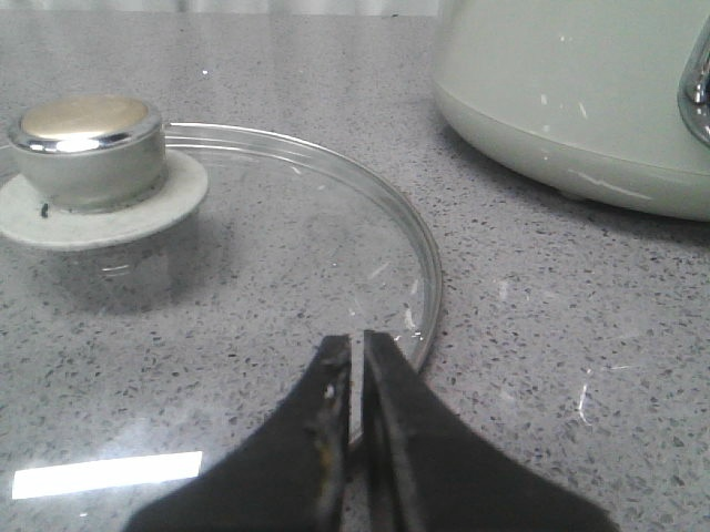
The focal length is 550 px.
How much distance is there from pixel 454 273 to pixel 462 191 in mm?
73

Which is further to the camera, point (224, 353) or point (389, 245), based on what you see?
point (389, 245)

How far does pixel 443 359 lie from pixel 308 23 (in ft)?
1.613

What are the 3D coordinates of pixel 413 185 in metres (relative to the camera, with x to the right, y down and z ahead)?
(0.031, -0.031, 0.290)

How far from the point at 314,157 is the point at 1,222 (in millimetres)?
166

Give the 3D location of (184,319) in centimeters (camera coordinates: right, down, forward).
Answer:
(-6.1, 2.7, 19.7)

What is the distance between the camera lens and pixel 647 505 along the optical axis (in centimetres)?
14.7

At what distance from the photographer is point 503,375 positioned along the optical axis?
18.2 cm

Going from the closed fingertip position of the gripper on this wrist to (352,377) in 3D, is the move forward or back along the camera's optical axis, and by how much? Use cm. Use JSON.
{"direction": "back", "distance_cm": 1.8}

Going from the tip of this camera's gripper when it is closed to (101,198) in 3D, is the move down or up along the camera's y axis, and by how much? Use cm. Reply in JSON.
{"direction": "up", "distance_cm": 4.8}

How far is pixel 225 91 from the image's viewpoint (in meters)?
0.401

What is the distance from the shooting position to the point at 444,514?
52 mm

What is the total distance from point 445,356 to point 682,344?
3.45 inches

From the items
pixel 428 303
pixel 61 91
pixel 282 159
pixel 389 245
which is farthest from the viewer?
pixel 61 91

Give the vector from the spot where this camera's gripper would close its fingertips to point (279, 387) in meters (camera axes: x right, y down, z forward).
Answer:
(-0.024, 0.012, 0.056)

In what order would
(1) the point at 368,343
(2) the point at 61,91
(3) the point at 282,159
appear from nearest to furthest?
(1) the point at 368,343
(3) the point at 282,159
(2) the point at 61,91

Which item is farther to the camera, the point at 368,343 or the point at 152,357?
the point at 152,357

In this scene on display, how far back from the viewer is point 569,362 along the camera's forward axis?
188 millimetres

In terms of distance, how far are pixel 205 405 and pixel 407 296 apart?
0.086 metres

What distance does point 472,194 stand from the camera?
28.4 cm

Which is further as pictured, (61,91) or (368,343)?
(61,91)

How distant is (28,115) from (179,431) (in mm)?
114

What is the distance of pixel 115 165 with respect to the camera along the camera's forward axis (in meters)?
0.178

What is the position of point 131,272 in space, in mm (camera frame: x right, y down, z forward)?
(-89, 11, 218)

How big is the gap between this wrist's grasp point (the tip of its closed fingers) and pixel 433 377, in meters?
0.070

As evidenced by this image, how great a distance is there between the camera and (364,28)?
0.584 m

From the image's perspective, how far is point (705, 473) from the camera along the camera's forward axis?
0.156m
